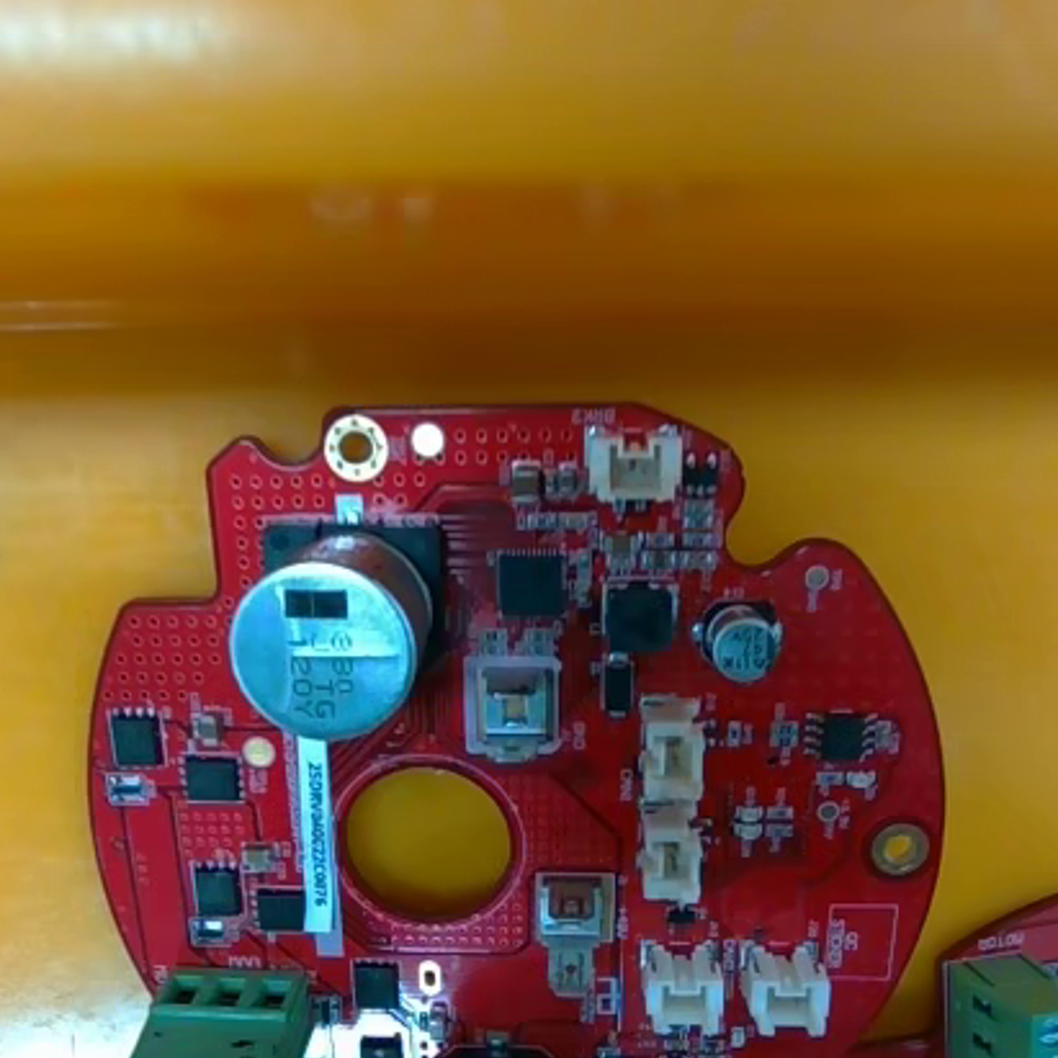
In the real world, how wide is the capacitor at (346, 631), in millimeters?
~20 mm.

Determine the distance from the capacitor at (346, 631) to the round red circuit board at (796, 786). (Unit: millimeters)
~51 mm.

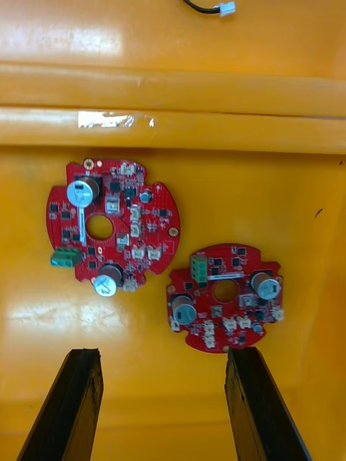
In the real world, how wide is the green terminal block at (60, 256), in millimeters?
~19 mm.

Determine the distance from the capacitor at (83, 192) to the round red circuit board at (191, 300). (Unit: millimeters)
~113 mm.

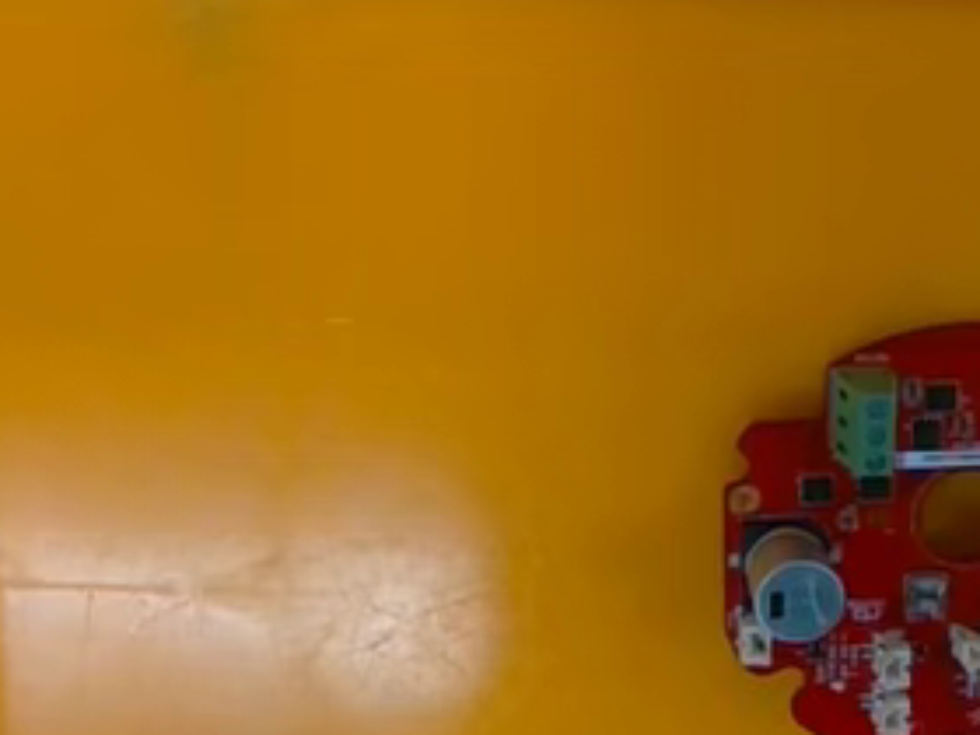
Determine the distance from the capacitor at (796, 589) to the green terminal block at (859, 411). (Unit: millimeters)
~33 mm.

